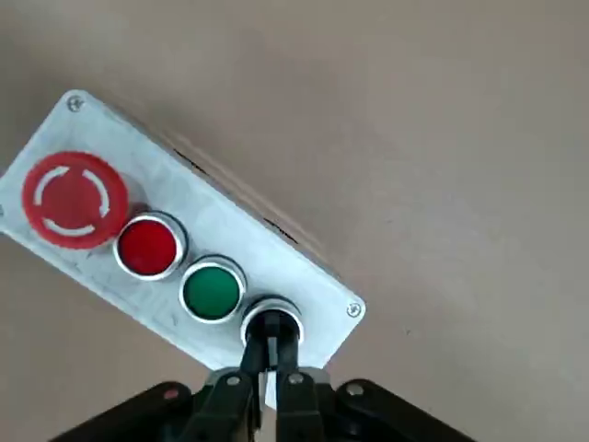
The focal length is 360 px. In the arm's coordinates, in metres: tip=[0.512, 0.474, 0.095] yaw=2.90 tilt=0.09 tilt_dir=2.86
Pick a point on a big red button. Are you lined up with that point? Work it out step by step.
Big red button: pixel (75, 195)
Going straight down, the gripper lands at: (272, 289)
Error right in the image ≈ -0.076 m
Error up in the image ≈ 0.068 m
Image right, in the arm's axes = (cos(yaw), sin(yaw)) = (cos(2.90), sin(2.90)) = (-0.971, 0.239)
Image up, in the arm's axes = (-sin(yaw), cos(yaw)) = (-0.239, -0.971)
Move = error right · image right + error up · image up = -0.076 · (-0.971, 0.239) + 0.068 · (-0.239, -0.971) = (0.058, -0.084) m
Goal = tip + move = (0.512, 0.474) + (0.058, -0.084) = (0.570, 0.390) m
Length of the move = √(0.058² + (-0.084)²) = 0.102 m
Lined up (within 0.02 m)? 0.102 ≥ 0.02, so no
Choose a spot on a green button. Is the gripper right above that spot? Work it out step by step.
Green button: pixel (212, 289)
Going straight down, the gripper lands at: (272, 289)
Error right in the image ≈ -0.027 m
Error up in the image ≈ 0.026 m
Image right, in the arm's axes = (cos(yaw), sin(yaw)) = (cos(2.90), sin(2.90)) = (-0.971, 0.239)
Image up, in the arm's axes = (-sin(yaw), cos(yaw)) = (-0.239, -0.971)
Move = error right · image right + error up · image up = -0.027 · (-0.971, 0.239) + 0.026 · (-0.239, -0.971) = (0.020, -0.032) m
Goal = tip + move = (0.512, 0.474) + (0.020, -0.032) = (0.532, 0.442) m
Length of the move = √(0.020² + (-0.032)²) = 0.038 m
Lined up (within 0.02 m)? 0.038 ≥ 0.02, so no
